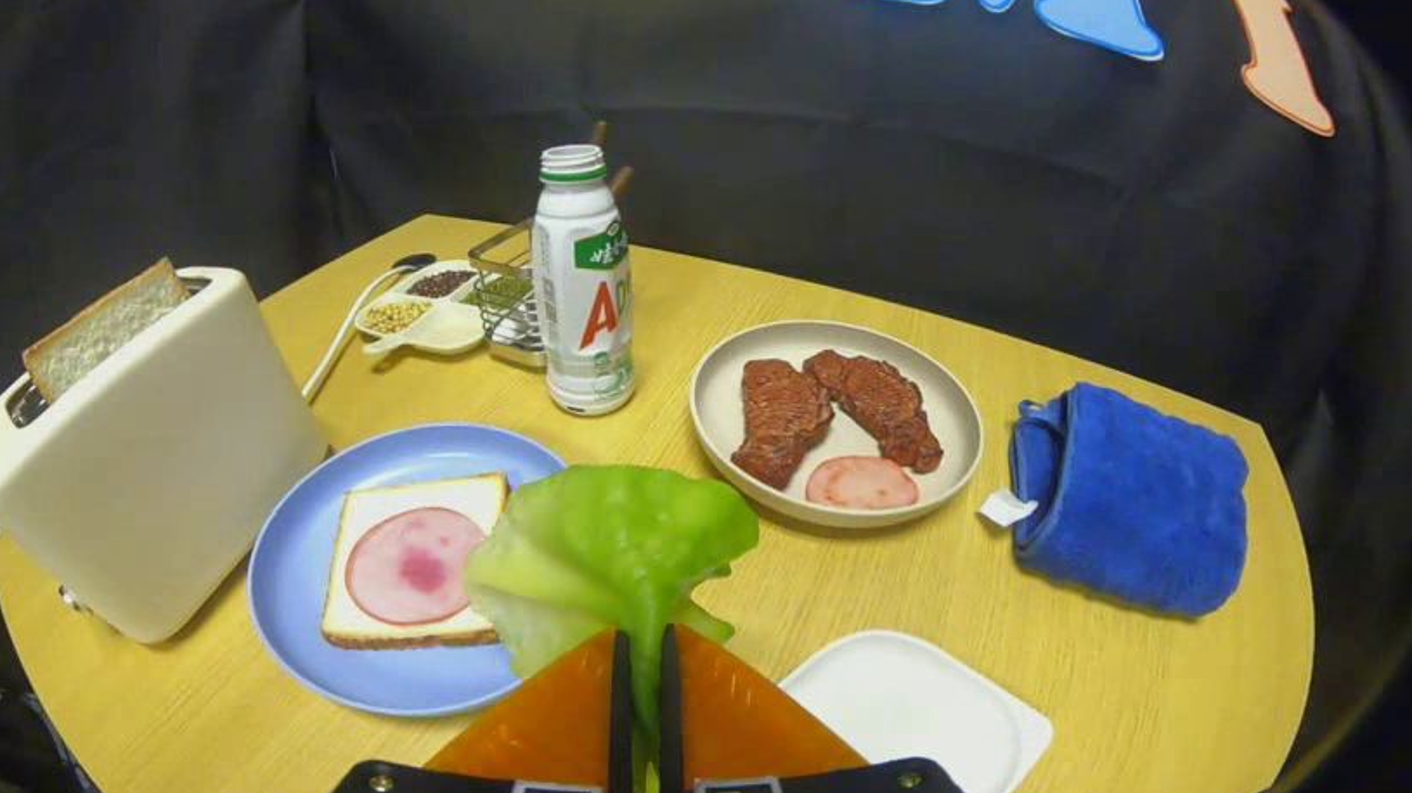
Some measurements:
Would you mind estimating how wide the white bottle is? Answer in inches. Number only. Not visible? Then just say 'None'.
2.4
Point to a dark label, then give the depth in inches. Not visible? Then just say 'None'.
None
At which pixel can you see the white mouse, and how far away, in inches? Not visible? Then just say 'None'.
None
Where in the image do you see a green lettuce leaf, and how far from the camera (in inches)? Not visible? Then just say 'None'.
x=603, y=551, 6.1 in
Where in the image can you see a beige plate? Not visible? Then just say 'None'.
x=952, y=423
Locate a bread slice with one point. Not visible? Then just say 'None'.
x=371, y=613
